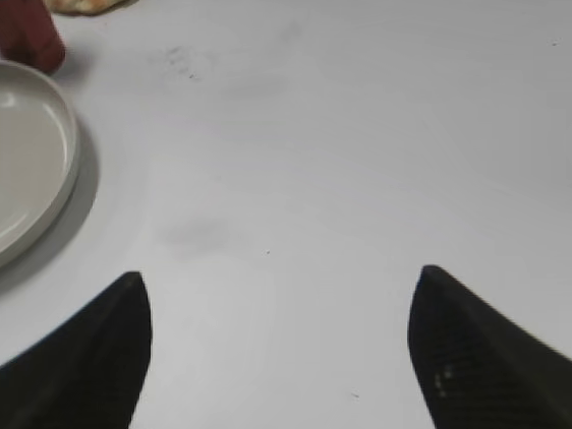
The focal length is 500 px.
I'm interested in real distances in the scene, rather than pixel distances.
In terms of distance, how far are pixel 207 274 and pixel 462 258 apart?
0.179 metres

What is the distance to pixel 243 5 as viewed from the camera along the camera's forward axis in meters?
0.494

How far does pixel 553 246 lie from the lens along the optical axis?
0.352m

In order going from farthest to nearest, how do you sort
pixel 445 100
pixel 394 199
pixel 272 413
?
1. pixel 445 100
2. pixel 394 199
3. pixel 272 413

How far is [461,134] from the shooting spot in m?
0.404

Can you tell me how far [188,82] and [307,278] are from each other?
21.5cm

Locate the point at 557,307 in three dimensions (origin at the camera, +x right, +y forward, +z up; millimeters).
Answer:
(177, 330, -61)

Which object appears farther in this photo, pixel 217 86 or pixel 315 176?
pixel 217 86

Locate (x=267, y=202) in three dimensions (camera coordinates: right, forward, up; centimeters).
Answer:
(-1.4, 37.9, 0.9)

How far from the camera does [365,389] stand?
309 mm

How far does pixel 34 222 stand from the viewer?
1.128ft

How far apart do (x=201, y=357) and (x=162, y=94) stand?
23.6 cm

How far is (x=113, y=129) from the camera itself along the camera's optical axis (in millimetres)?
421

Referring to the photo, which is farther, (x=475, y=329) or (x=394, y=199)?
(x=394, y=199)

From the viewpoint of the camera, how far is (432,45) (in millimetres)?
456

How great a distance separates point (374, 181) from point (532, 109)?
0.500ft

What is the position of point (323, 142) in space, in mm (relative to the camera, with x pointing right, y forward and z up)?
(30, 405, 59)

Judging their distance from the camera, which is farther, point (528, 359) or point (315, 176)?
point (315, 176)

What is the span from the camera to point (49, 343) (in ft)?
0.282

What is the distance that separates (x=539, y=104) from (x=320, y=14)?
0.216 metres

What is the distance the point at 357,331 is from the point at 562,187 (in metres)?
0.193

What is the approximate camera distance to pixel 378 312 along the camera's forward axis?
333 millimetres

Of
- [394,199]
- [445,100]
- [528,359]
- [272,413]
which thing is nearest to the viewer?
[528,359]
